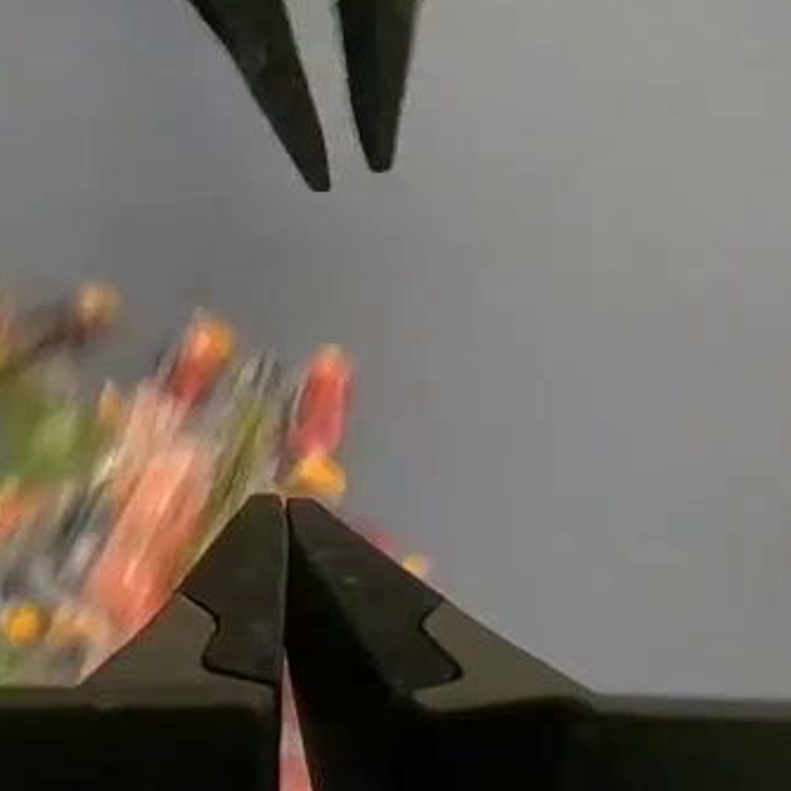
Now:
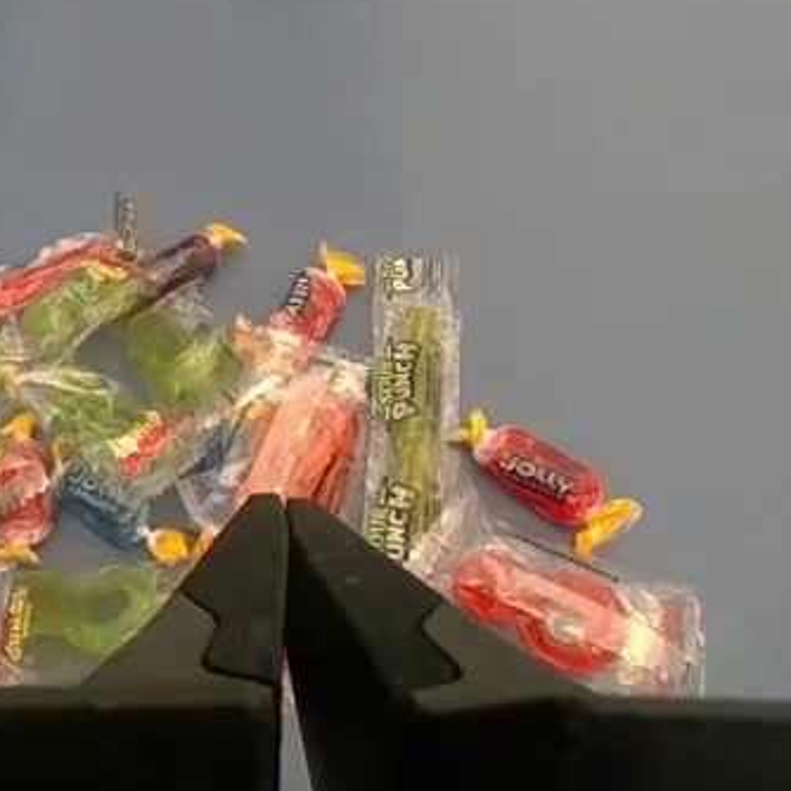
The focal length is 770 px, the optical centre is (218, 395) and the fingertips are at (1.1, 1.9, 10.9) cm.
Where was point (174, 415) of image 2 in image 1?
[32, 486]
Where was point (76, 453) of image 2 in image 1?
out of view
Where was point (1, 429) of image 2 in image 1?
out of view
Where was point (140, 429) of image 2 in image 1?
out of view
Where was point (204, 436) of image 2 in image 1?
[61, 508]
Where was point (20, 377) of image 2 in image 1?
out of view
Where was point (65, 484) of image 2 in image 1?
out of view
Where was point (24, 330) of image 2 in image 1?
out of view
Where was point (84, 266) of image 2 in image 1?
out of view
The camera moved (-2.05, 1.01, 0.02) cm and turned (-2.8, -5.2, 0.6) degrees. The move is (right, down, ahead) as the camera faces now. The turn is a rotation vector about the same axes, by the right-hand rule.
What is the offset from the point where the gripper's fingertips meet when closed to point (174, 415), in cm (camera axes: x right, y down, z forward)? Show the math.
In image 1: (32, 486)
Lens distortion: small
Without the rotation = (32, 486) rotated by (2.8, 5.2, -0.6) degrees = (106, 448)
Shift in x = 106 - 174 = -68 px
Pixels from centre = 106 - 218 = -112 px
Depth = (focal length * move right - pixels from centre * move ahead) / shift = (770 * (-2.05) - (-112) * 0.02) / (-68) = (-1578.5 - (-2.24)) / (-68) = -1576.26 / (-68) = 23.2 cm
Right of the camera = (x - centre x) * depth / focal length = (174 - 218) * 23.2 / 770 = -1.3 cm
Down from the camera = (y - centre y) * depth / focal length = (415 - 395) * 23.2 / 770 = 0.6 cm
From the fingertips = (right, down, depth) - fingertips = (-1.3, 0.6, 23.2) - (1.1, 1.9, 10.9) = (-2.4, -1.3, 12.3) cm
Between the fingers? no
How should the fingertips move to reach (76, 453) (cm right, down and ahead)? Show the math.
In image 1: out of view, so can't triangulate
Depth ~ 22.9 cm
Right of the camera = (x - centre x) * depth / focal length = (76 - 218) * 22.9 / 770 = -4.2 cm
Down from the camera = (y - centre y) * depth / focal length = (453 - 395) * 22.9 / 770 = 1.7 cm
From the fingertips = (right, down, depth) - fingertips = (-4.2, 1.7, 22.9) - (1.1, 1.9, 10.9) = (-5.3, -0.2, 12.0) cm
Between the fingers? no
